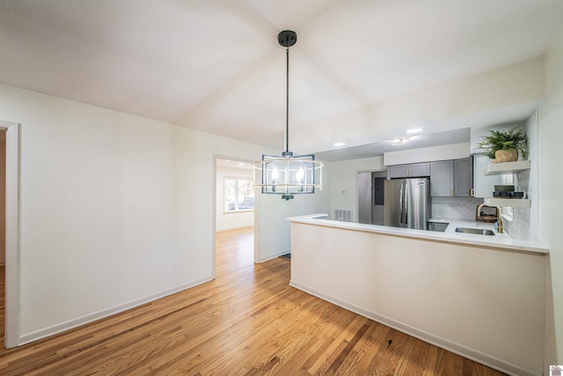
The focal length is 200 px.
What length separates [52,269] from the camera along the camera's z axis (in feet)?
6.78

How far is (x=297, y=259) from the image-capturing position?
315 cm

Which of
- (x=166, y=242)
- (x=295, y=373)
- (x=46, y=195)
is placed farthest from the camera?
(x=166, y=242)

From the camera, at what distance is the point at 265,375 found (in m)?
1.61

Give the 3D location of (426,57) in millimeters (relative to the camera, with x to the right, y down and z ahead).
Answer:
(1109, -997, 1565)

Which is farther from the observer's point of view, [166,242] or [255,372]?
[166,242]

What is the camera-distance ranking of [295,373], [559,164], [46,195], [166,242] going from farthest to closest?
[166,242] > [46,195] > [295,373] > [559,164]

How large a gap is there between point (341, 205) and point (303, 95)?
430cm

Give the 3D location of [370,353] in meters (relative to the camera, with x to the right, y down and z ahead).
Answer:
(0.81, 1.49, 1.84)

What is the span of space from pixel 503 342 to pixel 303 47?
284 centimetres

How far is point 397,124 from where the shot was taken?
2.16 metres

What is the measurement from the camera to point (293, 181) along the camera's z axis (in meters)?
2.17

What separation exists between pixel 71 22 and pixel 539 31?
294cm

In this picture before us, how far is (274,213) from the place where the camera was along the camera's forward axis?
4.45 meters

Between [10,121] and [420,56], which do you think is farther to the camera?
[10,121]

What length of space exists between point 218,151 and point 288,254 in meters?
2.81

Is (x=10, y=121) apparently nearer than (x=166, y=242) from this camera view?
Yes

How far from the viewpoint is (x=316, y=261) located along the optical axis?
294cm

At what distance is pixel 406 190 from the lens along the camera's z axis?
4.28 m

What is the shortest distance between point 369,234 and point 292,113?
1.78 metres

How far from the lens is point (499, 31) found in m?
1.30

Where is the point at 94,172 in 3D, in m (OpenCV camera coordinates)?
(-2.10, -0.18, 2.30)

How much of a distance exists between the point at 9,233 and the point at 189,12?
252 centimetres
